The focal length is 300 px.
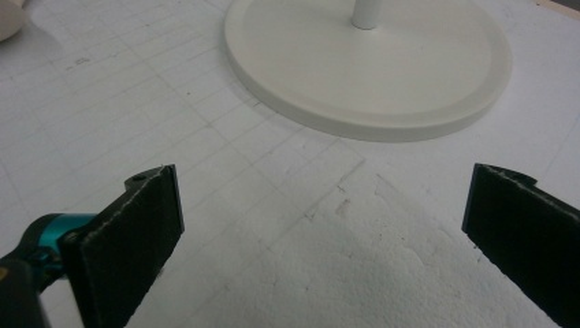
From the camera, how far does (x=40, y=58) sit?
0.202 metres

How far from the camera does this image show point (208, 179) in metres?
0.150

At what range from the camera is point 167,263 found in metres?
0.125

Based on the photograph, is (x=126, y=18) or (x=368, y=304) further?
(x=126, y=18)

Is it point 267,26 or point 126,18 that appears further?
point 126,18

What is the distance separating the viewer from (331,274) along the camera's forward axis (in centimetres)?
12.6

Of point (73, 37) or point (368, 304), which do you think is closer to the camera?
point (368, 304)

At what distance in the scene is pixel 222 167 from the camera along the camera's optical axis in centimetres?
15.4

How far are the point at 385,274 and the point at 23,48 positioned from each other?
0.895 feet

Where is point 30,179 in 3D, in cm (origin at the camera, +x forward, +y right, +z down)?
(14.6, -12.8, 0.8)

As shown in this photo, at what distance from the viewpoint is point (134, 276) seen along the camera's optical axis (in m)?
0.068

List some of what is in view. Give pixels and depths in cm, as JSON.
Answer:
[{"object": "stand", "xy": [370, 67], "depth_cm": 19.1}]

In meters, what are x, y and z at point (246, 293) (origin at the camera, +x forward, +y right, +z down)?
(0.119, -0.017, 0.052)

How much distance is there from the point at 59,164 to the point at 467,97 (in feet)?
0.760

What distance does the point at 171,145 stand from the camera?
0.529 feet

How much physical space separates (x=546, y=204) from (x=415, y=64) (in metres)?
0.152

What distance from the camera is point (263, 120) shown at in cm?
17.4

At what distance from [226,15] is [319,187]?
0.152 metres
